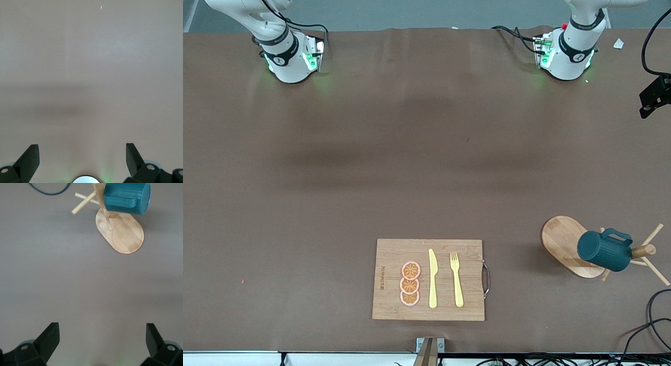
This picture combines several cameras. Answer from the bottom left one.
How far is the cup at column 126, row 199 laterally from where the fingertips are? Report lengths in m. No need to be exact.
The sideways correction needed to align the end effector with the cup at column 126, row 199 is 0.04 metres to the right.
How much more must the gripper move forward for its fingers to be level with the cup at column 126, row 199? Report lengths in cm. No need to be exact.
Measured along the approach axis, the fingertips are short of the cup at column 126, row 199 by 19 centimetres.
